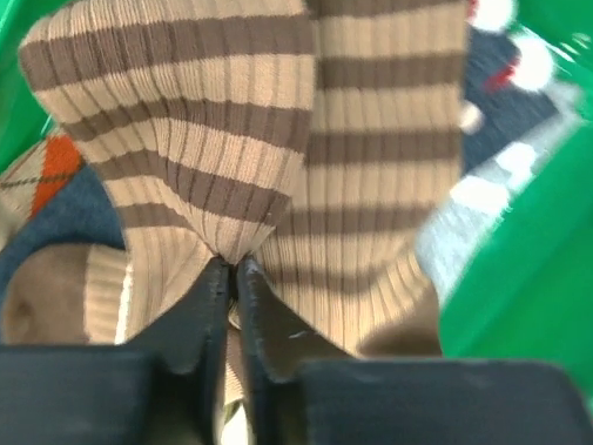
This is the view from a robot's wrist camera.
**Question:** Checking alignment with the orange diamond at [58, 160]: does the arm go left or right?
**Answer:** Confirmed: left.

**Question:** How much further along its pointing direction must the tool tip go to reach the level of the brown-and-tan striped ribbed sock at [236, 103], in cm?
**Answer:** 2.1 cm forward.

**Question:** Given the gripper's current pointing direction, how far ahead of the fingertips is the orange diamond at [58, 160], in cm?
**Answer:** 4.9 cm more.

